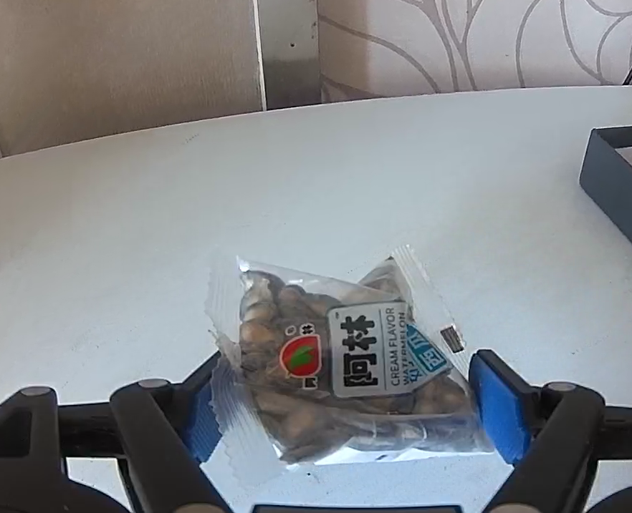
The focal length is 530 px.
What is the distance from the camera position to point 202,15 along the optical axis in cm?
41.8

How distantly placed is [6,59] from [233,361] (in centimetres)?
43.6

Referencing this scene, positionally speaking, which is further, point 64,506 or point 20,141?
point 20,141

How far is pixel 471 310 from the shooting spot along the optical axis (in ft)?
0.804

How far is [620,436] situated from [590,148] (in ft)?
0.844

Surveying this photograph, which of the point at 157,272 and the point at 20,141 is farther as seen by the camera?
the point at 20,141

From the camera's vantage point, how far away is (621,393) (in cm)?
20.1

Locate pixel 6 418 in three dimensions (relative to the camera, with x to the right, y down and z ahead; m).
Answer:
(-0.060, 0.031, 0.087)

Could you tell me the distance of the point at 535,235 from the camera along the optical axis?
0.926 ft

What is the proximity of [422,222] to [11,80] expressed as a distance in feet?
1.298

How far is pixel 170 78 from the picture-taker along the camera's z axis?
0.451 m

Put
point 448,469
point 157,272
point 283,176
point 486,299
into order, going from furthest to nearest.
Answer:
point 283,176 → point 157,272 → point 486,299 → point 448,469

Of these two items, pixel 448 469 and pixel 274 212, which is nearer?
pixel 448 469

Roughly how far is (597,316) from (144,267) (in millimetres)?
234

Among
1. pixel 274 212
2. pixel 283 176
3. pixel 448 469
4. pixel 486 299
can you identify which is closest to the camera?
pixel 448 469

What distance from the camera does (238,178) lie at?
33.8 centimetres

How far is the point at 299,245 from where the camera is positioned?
0.939 feet

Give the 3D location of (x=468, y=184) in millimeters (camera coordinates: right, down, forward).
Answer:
(94, -44, 322)

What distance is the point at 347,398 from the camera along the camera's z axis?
13.1 centimetres

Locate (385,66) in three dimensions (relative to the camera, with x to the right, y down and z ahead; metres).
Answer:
(0.070, -0.197, 0.527)

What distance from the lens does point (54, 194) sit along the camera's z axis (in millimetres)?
338

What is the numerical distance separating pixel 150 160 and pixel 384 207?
169mm

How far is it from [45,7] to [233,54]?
0.179m
